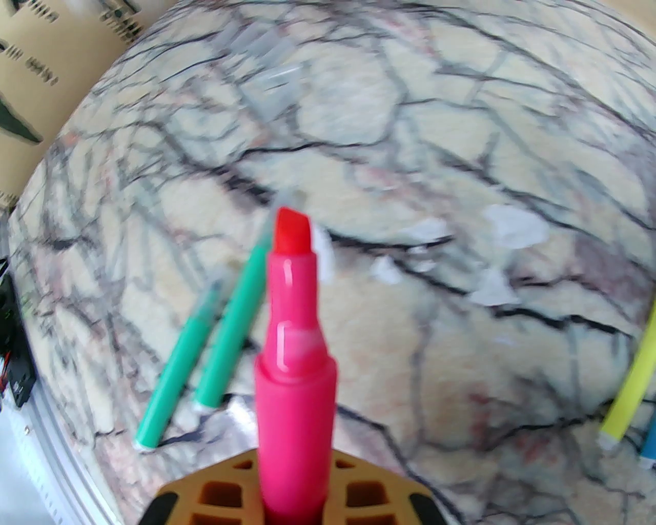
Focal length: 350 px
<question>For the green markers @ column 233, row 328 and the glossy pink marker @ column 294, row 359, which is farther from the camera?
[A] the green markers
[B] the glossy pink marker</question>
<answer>A</answer>
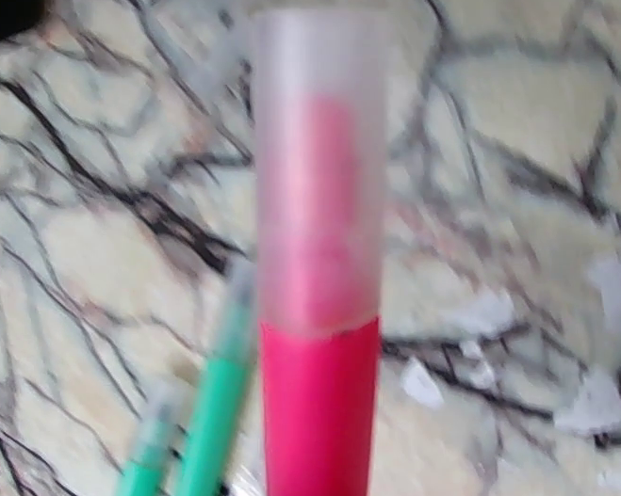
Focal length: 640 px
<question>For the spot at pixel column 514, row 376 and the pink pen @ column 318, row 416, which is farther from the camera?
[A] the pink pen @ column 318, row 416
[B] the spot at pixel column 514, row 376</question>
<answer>B</answer>
